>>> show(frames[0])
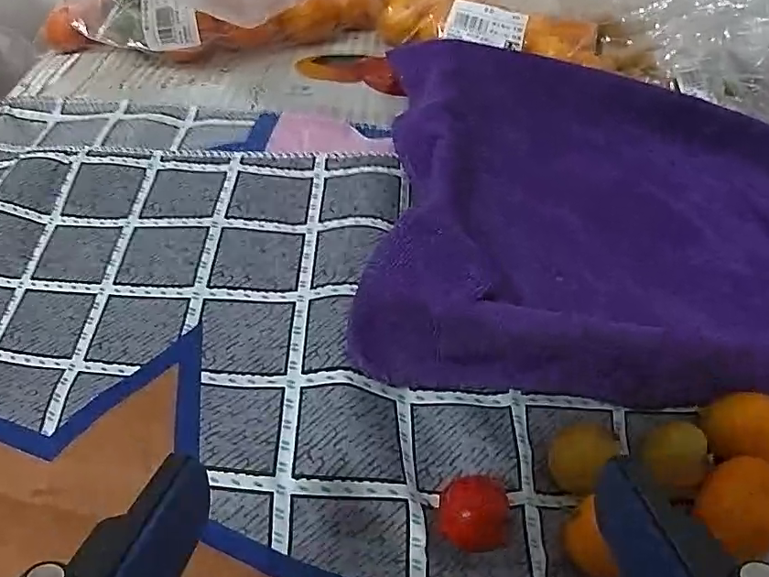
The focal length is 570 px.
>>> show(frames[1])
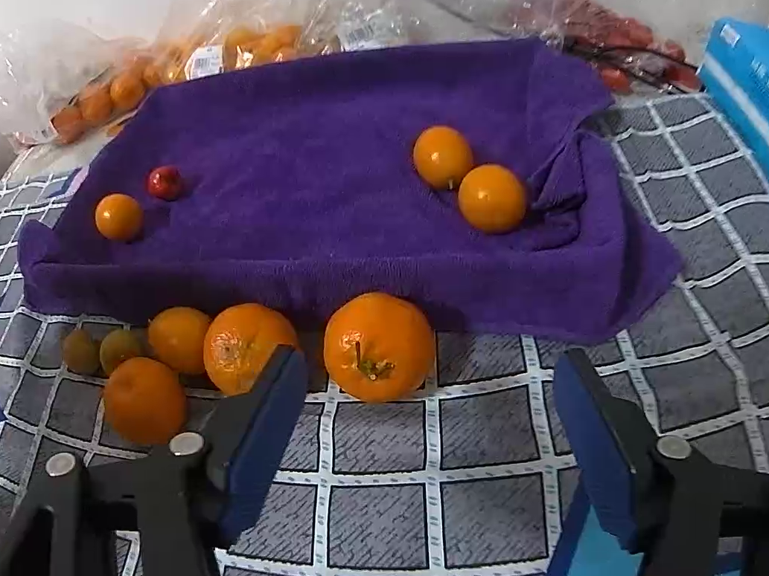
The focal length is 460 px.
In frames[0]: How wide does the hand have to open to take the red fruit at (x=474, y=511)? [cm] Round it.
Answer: 2
